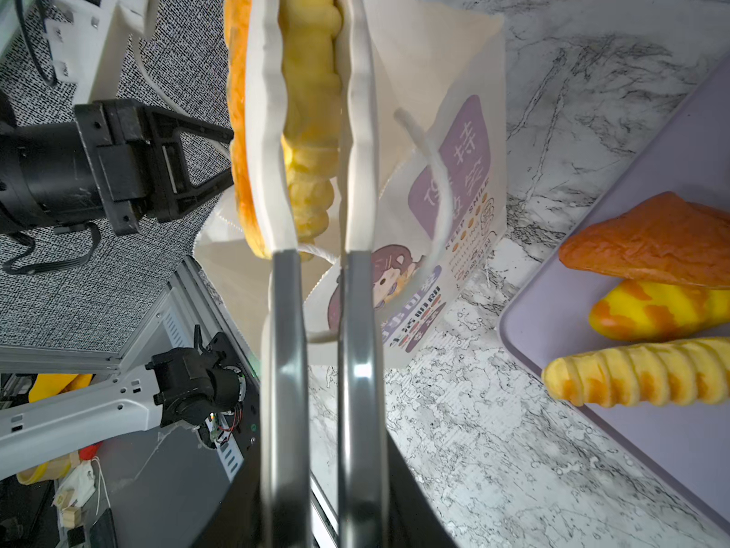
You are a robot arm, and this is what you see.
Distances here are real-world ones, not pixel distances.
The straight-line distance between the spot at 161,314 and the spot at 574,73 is 81.1 centimetres.
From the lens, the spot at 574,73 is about 42.1 centimetres away.
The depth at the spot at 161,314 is 62.7 centimetres.
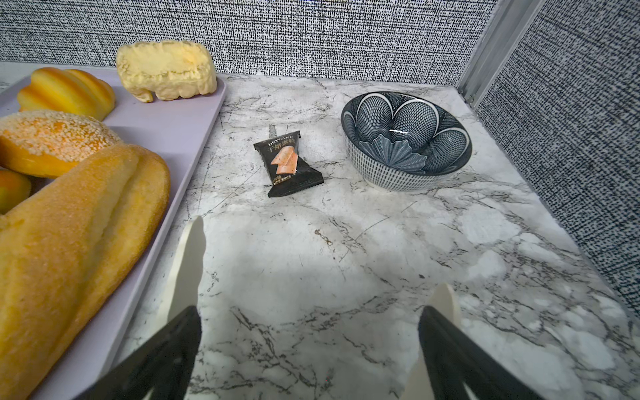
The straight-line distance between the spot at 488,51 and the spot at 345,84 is 22.1 centimetres.
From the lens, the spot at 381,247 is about 19.3 centimetres away.
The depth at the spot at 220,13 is 33.3 centimetres.
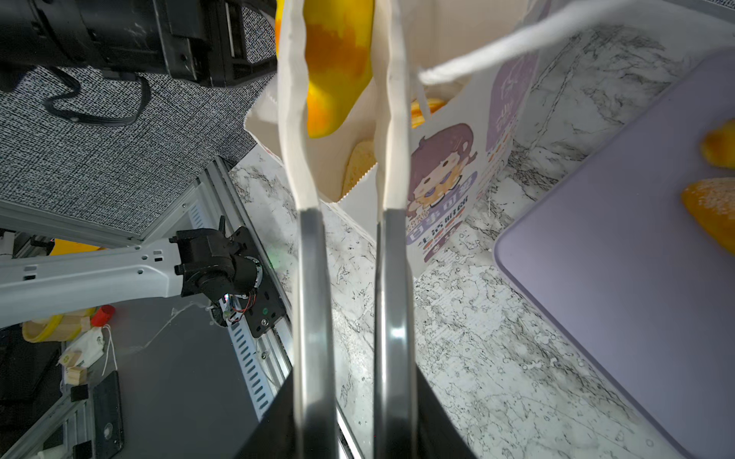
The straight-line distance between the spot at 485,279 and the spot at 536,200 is 12.4 centimetres.
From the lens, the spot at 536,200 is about 35.2 centimetres away.
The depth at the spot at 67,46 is 14.9 centimetres.
